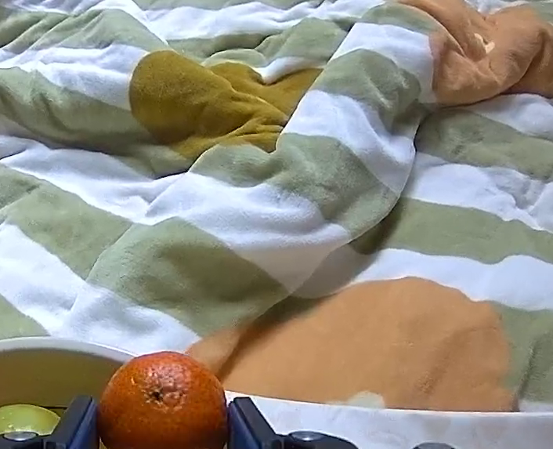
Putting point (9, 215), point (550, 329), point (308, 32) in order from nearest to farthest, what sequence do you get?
point (550, 329), point (9, 215), point (308, 32)

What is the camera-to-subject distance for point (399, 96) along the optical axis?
0.541 m

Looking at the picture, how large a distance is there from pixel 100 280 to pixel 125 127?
0.192 meters

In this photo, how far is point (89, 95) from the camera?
54.5 cm

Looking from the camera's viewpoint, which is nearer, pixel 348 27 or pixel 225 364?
pixel 225 364

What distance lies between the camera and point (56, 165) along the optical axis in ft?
1.770

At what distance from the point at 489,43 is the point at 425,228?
274mm

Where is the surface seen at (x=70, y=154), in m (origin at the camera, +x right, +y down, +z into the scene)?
(-0.200, -0.071, 0.548)

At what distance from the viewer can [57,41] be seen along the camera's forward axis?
61.7 cm

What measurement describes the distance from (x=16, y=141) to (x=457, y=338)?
0.453 m

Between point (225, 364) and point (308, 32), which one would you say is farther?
point (308, 32)

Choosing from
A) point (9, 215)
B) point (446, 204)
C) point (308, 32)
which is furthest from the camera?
point (308, 32)

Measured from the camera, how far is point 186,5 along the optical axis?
28.34 inches

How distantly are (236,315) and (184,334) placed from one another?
1.61 inches

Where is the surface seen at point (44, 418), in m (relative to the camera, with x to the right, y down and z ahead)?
(-0.071, 0.060, 0.164)

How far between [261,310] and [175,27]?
1.360 feet

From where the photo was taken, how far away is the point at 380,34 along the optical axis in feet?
1.892

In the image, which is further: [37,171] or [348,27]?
[348,27]

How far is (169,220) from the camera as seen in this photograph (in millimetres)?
420

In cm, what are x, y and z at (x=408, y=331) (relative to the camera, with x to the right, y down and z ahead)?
(9.3, 7.1, 39.3)

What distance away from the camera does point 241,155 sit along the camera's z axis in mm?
468

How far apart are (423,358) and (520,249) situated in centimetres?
16.4

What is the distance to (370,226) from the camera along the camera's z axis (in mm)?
472
